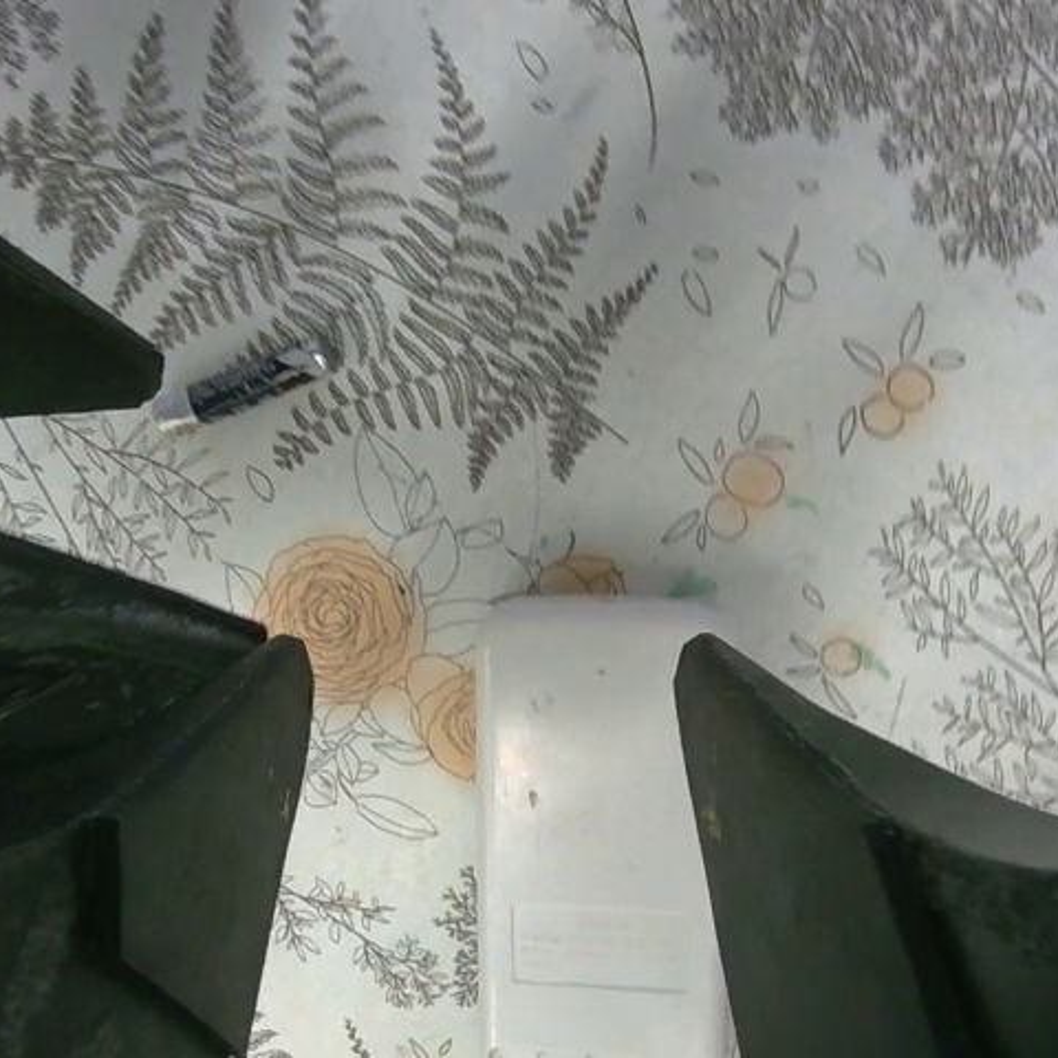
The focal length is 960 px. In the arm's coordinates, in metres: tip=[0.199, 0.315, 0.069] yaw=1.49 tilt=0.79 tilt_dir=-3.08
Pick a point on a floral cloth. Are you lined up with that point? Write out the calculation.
Floral cloth: at (821, 292)
Spot straight below the gripper: (531, 601)
Gap right in the image ≈ 0.059 m
Gap up in the image ≈ 0.064 m
Image right, in the arm's axes = (cos(yaw), sin(yaw)) = (cos(1.49), sin(1.49)) = (0.081, 0.997)
Image up, in the arm's axes = (-sin(yaw), cos(yaw)) = (-0.997, 0.081)
Move = gap right · image right + gap up · image up = 0.059 · (0.081, 0.997) + 0.064 · (-0.997, 0.081) = (-0.059, 0.064) m
Goal = tip + move = (0.199, 0.315) + (-0.059, 0.064) = (0.140, 0.379) m
Length of the move = √((-0.059)² + 0.064²) = 0.087 m
Lined up (within 0.02 m)? 0.087 ≥ 0.02, so no
